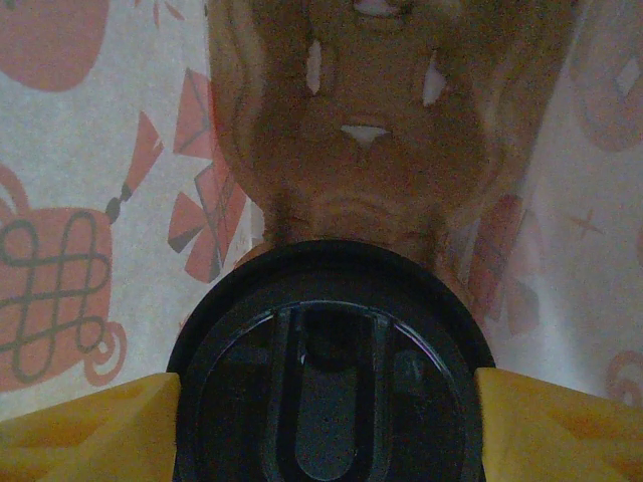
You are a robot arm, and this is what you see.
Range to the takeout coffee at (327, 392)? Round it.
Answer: The range from the camera to the takeout coffee at (327, 392) is 8 centimetres.
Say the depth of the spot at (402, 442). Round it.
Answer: Relative to the camera, the spot at (402, 442) sits at a depth of 9 centimetres.
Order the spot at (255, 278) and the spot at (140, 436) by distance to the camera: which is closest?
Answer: Looking at the spot at (255, 278) and the spot at (140, 436), the camera sits closer to the spot at (140, 436).
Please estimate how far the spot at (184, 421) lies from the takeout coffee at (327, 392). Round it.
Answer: In the real scene, the spot at (184, 421) and the takeout coffee at (327, 392) are separated by 3 centimetres, point to point.
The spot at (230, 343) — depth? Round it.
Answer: The image puts the spot at (230, 343) at a depth of 9 centimetres.
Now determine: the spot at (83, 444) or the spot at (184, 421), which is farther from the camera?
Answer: Out of the spot at (83, 444) and the spot at (184, 421), the one further from the camera is the spot at (184, 421).
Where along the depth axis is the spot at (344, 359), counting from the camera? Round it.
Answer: From the lens, the spot at (344, 359) is about 9 centimetres away.
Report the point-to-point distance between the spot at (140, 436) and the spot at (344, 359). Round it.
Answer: As the crow flies, the spot at (140, 436) to the spot at (344, 359) is 4 centimetres.
